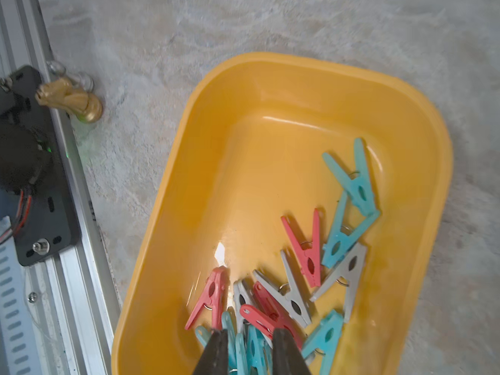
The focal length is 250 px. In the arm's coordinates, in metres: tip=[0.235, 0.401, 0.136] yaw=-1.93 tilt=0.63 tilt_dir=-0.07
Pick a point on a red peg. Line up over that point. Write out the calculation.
Red peg: at (272, 308)
Going straight down, the gripper lands at: (279, 283)
Error right in the picture ≈ -0.007 m
Error up in the picture ≈ -0.020 m
Picture right, in the arm's axes = (cos(yaw), sin(yaw)) = (cos(-1.93), sin(-1.93)) = (-0.352, -0.936)
Picture up, in the arm's axes = (-sin(yaw), cos(yaw)) = (0.936, -0.352)
Move = error right × picture right + error up × picture up = -0.007 × (-0.352, -0.936) + (-0.020) × (0.936, -0.352) = (-0.016, 0.014) m
Target = tip + move = (0.235, 0.401) + (-0.016, 0.014) = (0.219, 0.415) m
Distance to move = √((-0.016)² + 0.014²) = 0.021 m
Lined up to begin with (within 0.02 m)? 0.021 ≥ 0.02, so no
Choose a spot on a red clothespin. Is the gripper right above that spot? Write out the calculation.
Red clothespin: at (310, 256)
Going straight down, the gripper lands at: (279, 283)
Error right in the picture ≈ 0.024 m
Error up in the picture ≈ 0.021 m
Picture right, in the arm's axes = (cos(yaw), sin(yaw)) = (cos(-1.93), sin(-1.93)) = (-0.352, -0.936)
Picture up, in the arm's axes = (-sin(yaw), cos(yaw)) = (0.936, -0.352)
Move = error right × picture right + error up × picture up = 0.024 × (-0.352, -0.936) + 0.021 × (0.936, -0.352) = (0.011, -0.030) m
Target = tip + move = (0.235, 0.401) + (0.011, -0.030) = (0.246, 0.371) m
Distance to move = √(0.011² + (-0.030)²) = 0.032 m
Lined up (within 0.02 m)? 0.032 ≥ 0.02, so no
